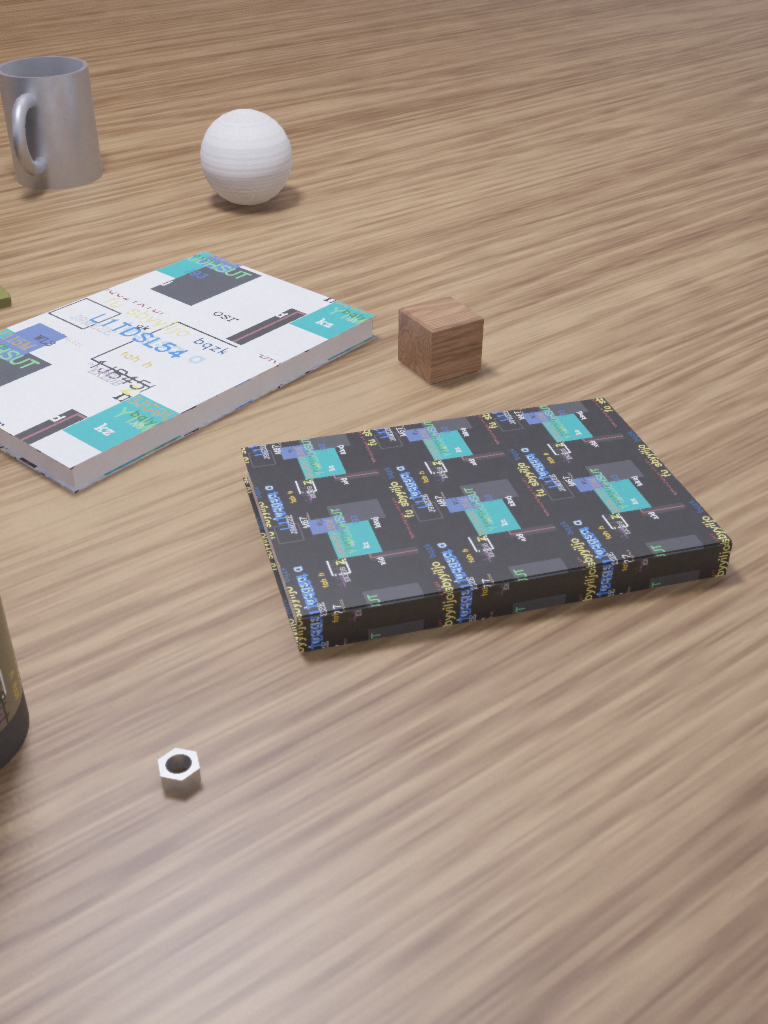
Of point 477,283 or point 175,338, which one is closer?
point 175,338

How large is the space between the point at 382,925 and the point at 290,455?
0.238 m

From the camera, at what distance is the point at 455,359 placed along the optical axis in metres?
0.603

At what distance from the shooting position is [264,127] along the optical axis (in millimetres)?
789

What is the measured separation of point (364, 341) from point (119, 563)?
23.1 cm

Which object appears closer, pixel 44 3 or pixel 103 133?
pixel 103 133

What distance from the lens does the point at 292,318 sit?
63.9 cm

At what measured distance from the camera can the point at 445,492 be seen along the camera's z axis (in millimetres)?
488

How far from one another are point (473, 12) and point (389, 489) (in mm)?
1101

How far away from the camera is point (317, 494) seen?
0.486m

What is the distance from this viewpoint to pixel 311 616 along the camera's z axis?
42.1cm

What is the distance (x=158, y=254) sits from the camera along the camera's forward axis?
751 millimetres

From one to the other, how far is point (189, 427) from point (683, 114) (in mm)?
683

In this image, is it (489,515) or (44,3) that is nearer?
(489,515)

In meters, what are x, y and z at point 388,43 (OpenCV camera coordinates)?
(0.005, -0.526, 1.257)

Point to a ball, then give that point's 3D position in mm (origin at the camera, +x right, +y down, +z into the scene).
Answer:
[246,157], at (-96, -248, 783)

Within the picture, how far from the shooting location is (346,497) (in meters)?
0.485

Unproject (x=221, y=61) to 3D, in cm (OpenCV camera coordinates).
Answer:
(-17.2, -47.7, 118.6)
